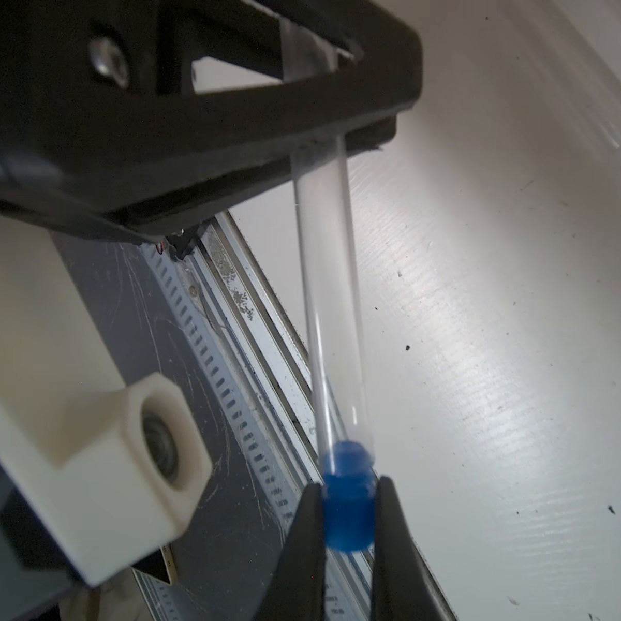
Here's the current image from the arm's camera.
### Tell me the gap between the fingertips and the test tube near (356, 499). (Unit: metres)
0.013 m in a straight line.

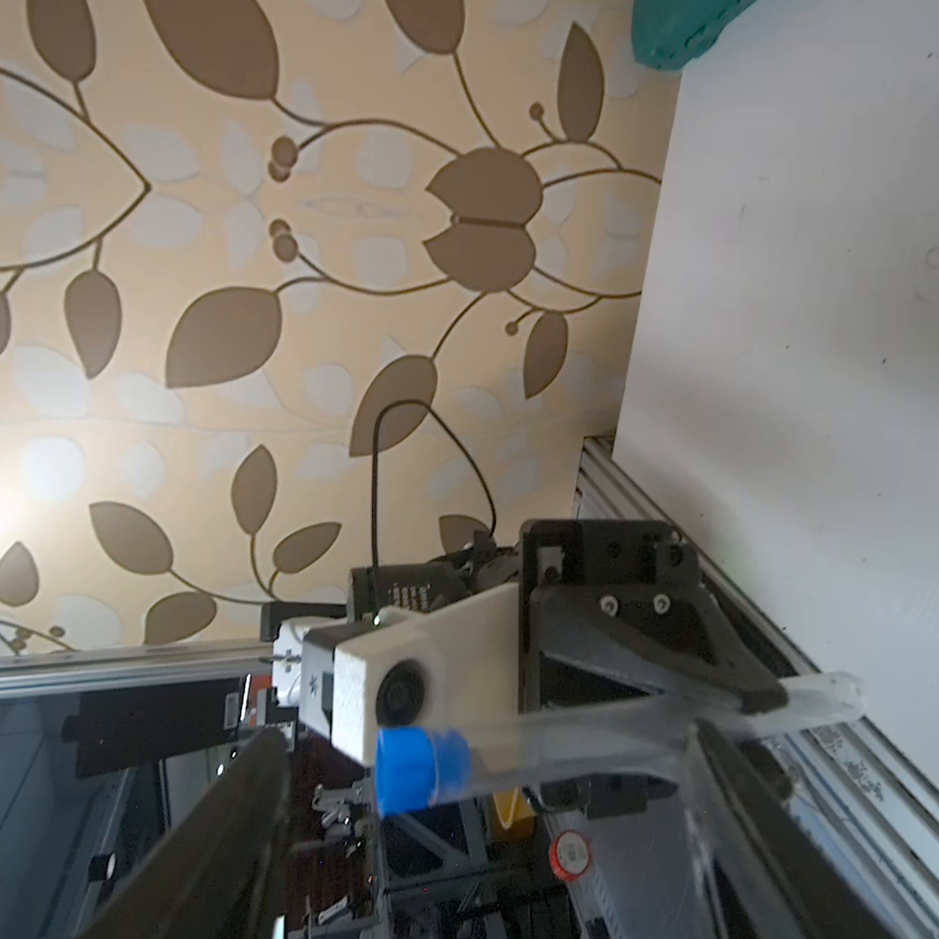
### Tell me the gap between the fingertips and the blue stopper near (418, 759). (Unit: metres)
0.050 m in a straight line.

